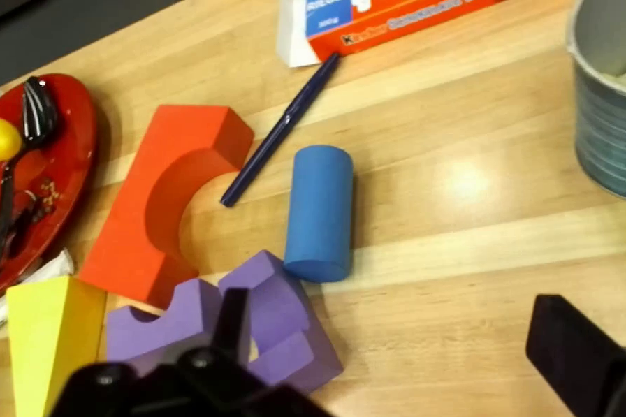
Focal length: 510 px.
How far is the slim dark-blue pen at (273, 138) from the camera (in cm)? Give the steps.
Real size ~ 14.0 cm
Endpoints: (223, 204), (338, 54)
Size in the image = sqrt((338 - 223)**2 + (204 - 54)**2) = 189 px
Depth = focal length * real size / size in the image = 510 * 14.0 / 189 = 37.8 cm
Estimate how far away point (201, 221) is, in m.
0.389
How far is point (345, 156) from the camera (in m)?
0.311
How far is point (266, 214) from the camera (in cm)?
36.1
